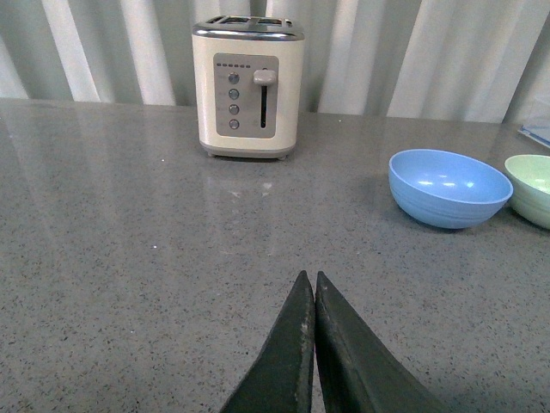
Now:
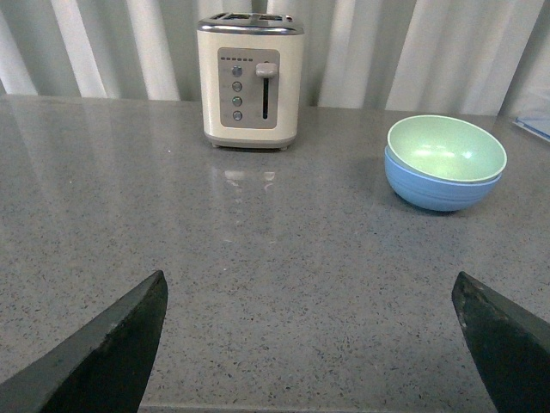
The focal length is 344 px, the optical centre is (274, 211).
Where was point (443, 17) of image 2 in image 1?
[446, 22]
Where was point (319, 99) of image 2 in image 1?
[319, 105]
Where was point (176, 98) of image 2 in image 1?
[171, 103]
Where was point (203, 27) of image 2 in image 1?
[198, 32]
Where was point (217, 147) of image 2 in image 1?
[213, 156]
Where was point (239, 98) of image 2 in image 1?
[236, 106]
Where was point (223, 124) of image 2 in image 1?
[219, 133]
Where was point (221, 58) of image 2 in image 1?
[217, 65]
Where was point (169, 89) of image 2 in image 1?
[164, 94]
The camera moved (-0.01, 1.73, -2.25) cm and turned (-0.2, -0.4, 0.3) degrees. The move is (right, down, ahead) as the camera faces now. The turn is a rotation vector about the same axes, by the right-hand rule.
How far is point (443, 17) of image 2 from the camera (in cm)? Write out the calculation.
Same point in image 1: (446, 22)
Lens distortion: small
With the camera's turn undone = (446, 22) rotated by (0.2, 0.4, -0.3) degrees = (448, 19)
Parallax in x = 448 - 443 = 5 px, too small to triangulate
Depth by eye ≈ 67.8 cm
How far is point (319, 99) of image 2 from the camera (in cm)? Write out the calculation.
Same point in image 1: (319, 105)
Lens distortion: small
With the camera's turn undone = (319, 105) rotated by (0.2, 0.4, -0.3) degrees = (321, 103)
Parallax in y = 103 - 99 = 4 px, too small to triangulate
Depth by eye ≈ 77.4 cm
